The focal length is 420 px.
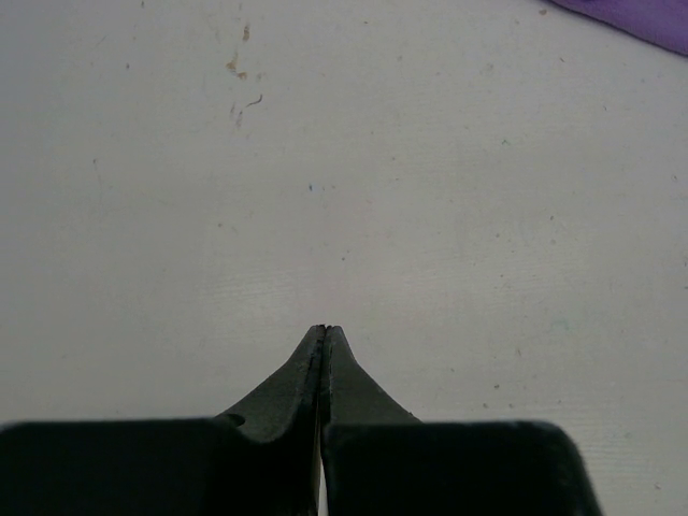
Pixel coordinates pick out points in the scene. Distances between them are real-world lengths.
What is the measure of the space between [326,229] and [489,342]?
14.8 centimetres

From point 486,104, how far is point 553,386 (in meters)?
0.223

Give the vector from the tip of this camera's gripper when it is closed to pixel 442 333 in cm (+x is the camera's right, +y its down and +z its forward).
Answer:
(7.5, 2.9, 15.9)

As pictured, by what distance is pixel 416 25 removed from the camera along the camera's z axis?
35.6 cm

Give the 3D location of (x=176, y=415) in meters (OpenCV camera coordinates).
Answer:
(-0.128, 0.113, 0.306)

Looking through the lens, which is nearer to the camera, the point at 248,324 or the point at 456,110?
the point at 248,324

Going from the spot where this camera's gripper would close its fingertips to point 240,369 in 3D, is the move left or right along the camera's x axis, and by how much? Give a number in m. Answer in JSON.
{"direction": "left", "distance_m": 0.074}

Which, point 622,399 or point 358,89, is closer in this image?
point 622,399

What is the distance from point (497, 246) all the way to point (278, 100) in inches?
8.39

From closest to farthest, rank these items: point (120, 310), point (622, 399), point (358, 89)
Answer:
point (622, 399), point (120, 310), point (358, 89)

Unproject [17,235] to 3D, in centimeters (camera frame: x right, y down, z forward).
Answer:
(-27.2, -2.1, 33.8)

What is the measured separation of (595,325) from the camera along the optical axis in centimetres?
30.3

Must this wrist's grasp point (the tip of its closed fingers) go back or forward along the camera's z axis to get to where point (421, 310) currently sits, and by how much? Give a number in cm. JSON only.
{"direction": "forward", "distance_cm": 16.3}

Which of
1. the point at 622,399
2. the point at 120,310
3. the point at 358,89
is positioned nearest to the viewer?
the point at 622,399

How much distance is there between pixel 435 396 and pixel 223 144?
25.8 cm

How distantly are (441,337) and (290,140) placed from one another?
195 mm

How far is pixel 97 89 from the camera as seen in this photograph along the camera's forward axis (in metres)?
0.359

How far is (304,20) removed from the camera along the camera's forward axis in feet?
1.188

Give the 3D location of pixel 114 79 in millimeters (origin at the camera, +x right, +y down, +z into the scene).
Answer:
(-206, -159, 360)

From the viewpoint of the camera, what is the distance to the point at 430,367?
303mm

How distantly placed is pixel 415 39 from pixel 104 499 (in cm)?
39.0

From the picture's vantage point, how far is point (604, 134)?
32.9cm

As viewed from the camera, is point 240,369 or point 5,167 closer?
point 240,369

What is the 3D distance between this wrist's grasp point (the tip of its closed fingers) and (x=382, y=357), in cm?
16.7

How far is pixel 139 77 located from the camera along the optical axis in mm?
359

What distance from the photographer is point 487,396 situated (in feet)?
0.977

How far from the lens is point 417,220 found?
324 millimetres
